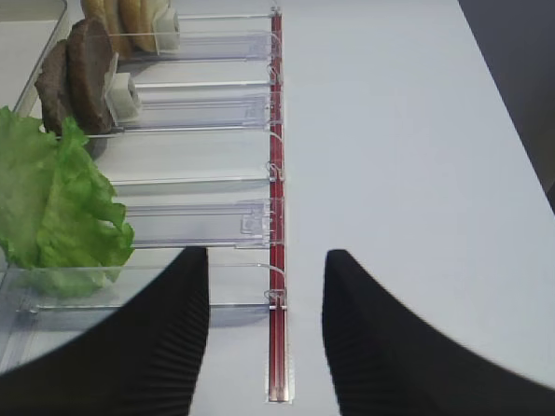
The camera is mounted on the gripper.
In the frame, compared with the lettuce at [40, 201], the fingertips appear lower.
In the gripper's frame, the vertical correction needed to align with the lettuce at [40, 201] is 60 millimeters down.
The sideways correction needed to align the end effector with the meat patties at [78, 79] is 136 millimeters to the left.
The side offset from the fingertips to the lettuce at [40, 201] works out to 154 millimeters to the left.
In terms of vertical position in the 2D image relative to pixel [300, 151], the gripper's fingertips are further down.
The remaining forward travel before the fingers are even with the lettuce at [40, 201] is 177 millimeters.
